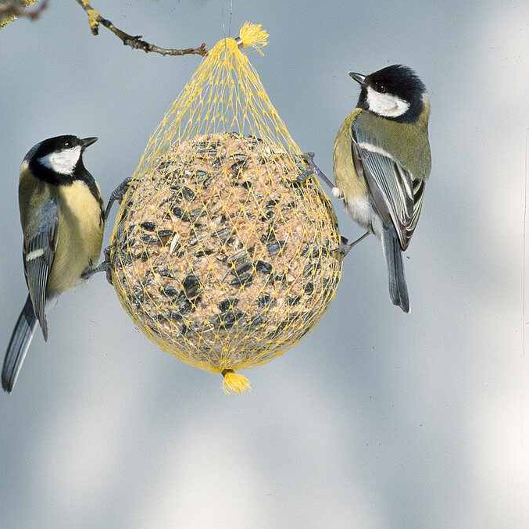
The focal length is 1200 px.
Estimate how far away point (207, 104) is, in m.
0.61
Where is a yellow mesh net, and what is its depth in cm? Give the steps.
Position in the image: (224, 225)
Edge pixels: (224, 39), (229, 390)
Span in pixels = √((229 − 224)² + (390 − 39)²) = 351 px
Real span ≈ 16.4 cm
Depth = focal length × real span / span in pixels = 1200 × 16.4 / 351 = 56.1 cm
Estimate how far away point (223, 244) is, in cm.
55.0
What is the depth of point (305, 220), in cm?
56.9
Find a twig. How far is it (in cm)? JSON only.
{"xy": [123, 33], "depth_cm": 60.5}
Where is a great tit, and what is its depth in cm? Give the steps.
Position in the image: (53, 234)
Edge pixels: (10, 391), (73, 136)
Span in pixels = √((73 − 10)² + (391 − 136)²) = 263 px
Real span ≈ 14.2 cm
Depth = focal length × real span / span in pixels = 1200 × 14.2 / 263 = 64.8 cm
